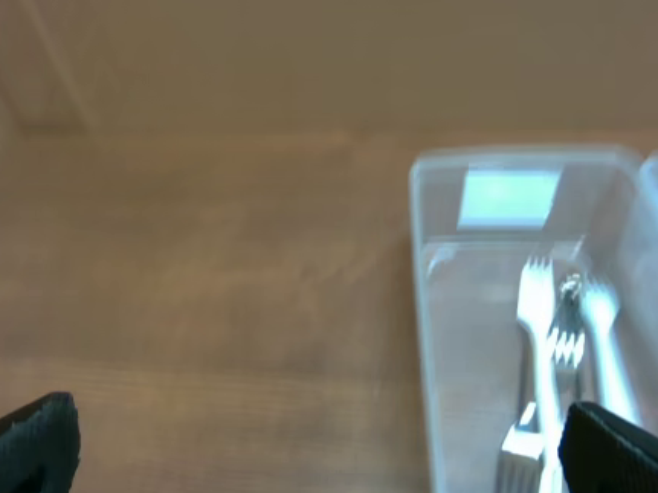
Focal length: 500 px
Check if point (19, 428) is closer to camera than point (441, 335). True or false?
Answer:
true
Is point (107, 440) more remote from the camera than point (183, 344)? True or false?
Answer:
false
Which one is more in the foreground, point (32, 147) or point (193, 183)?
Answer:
point (193, 183)
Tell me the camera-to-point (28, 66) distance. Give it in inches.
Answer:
roughly 25.3 in
